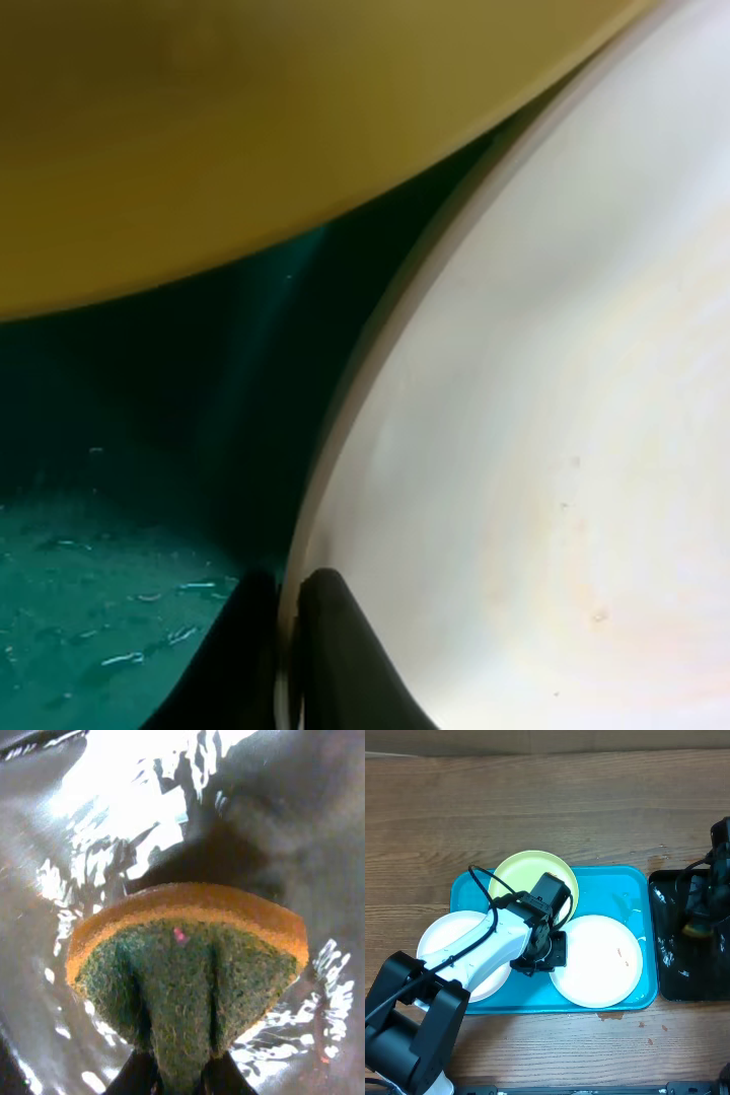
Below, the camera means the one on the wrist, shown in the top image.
How much distance separates the camera from the yellow-green plate at 45,141 in cm? A rough figure will do. Just the number. Answer: 7
what in-plane offset gets the end effector aligned with the yellow-green plate at 45,141 in the wrist cam view
(Unit: cm) A rough figure will do. Just the number. Use signs: + is right and down. Answer: [-2, -6]
